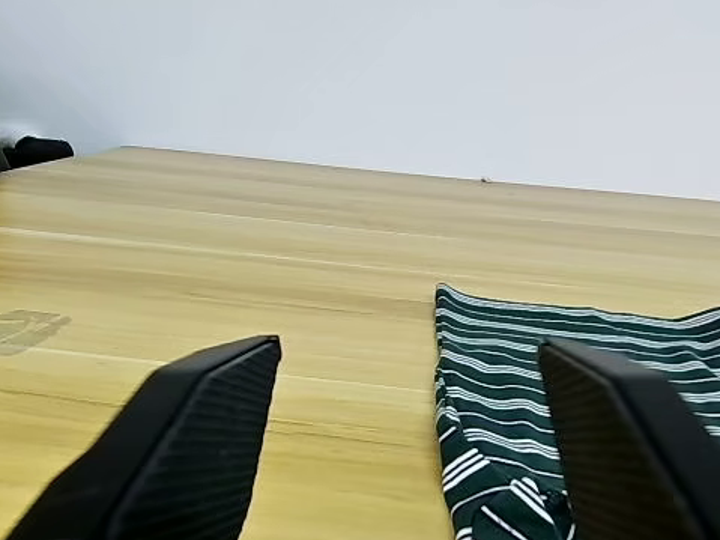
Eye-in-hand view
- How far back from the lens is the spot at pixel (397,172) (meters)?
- 0.853 m
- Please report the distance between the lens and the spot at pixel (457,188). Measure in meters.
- 0.758 m
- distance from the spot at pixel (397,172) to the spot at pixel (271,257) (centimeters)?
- 46.1 cm
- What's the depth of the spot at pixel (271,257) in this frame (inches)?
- 17.9 in
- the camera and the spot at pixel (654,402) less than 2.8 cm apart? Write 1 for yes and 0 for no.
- 0
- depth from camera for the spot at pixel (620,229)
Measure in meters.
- 0.606 m
